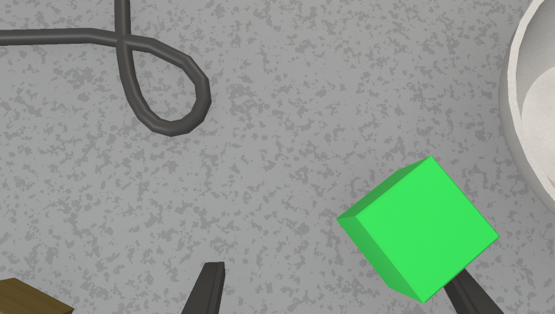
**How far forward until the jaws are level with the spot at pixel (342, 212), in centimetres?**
approximately 2.3 cm

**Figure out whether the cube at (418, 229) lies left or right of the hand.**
right

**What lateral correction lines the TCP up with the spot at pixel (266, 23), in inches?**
1.1 in left

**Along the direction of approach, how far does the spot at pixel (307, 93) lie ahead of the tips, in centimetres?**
approximately 5.6 cm

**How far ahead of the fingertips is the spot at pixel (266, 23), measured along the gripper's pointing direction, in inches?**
approximately 3.0 in

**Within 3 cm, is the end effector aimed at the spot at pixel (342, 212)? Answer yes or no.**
yes

